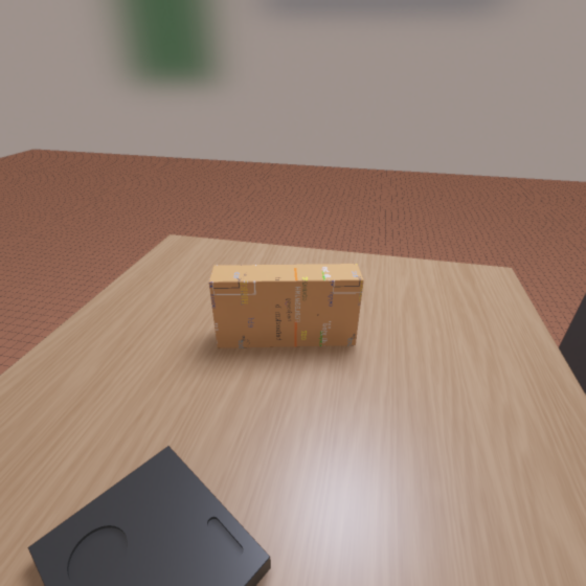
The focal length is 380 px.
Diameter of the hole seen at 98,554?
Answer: 4 cm.
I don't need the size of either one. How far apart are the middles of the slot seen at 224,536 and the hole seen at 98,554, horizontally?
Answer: 9 cm.
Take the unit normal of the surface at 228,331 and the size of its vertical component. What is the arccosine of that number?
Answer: 90 deg.
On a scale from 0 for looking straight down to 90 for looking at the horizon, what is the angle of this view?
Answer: 58 deg.
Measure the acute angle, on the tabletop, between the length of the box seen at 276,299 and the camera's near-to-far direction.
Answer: 88 deg.
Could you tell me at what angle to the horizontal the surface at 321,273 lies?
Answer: 0 deg.
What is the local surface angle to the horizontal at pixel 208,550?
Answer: 0 deg.
